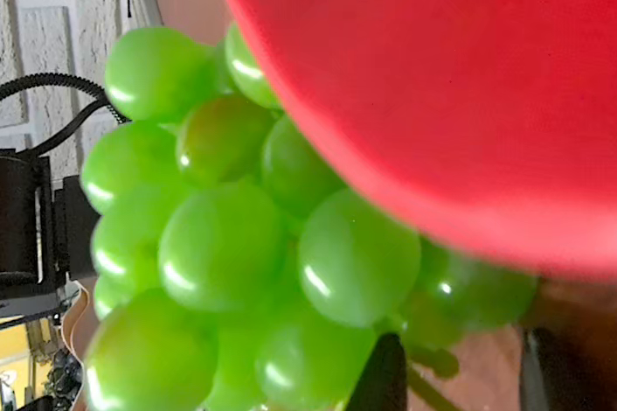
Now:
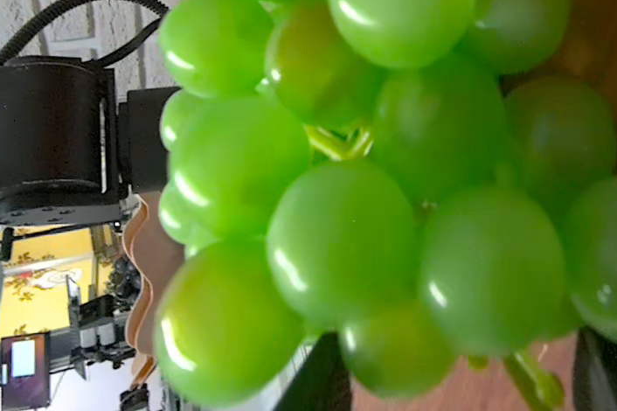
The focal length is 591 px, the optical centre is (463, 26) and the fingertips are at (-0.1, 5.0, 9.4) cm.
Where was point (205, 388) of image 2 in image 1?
out of view
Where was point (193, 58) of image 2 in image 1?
[112, 185]
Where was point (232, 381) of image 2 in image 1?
[155, 407]
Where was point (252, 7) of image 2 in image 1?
[154, 131]
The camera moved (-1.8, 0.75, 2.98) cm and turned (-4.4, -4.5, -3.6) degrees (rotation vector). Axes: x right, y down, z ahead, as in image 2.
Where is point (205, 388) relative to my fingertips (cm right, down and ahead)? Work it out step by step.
Same point in image 1: out of view, so can't triangulate
Estimated depth ~ 8.2 cm
Right of the camera ~ -3.5 cm
Down from the camera ~ 4.7 cm
From the fingertips = (right, down, depth) - fingertips = (-3.5, 4.7, 8.2) - (-0.1, 5.0, 9.4) = (-3.4, -0.3, -1.2) cm
If I closed now, would that point be between the fingertips? maybe
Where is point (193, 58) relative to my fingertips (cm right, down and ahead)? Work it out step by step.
Same point in image 1: (112, 185)
Lens distortion: small, but non-square pixels can throw off triangulation
Estimated depth ~ 10.1 cm
Right of the camera = (x - centre x) * depth / focal length = (193 - 463) * 10.1 / 591 = -4.6 cm
Down from the camera = (y - centre y) * depth / focal length = (58 - 26) * 10.1 / 591 = 0.5 cm
From the fingertips = (right, down, depth) - fingertips = (-4.6, 0.5, 10.1) - (-0.1, 5.0, 9.4) = (-4.5, -4.5, 0.7) cm
If I closed now, would that point be between the fingertips? no
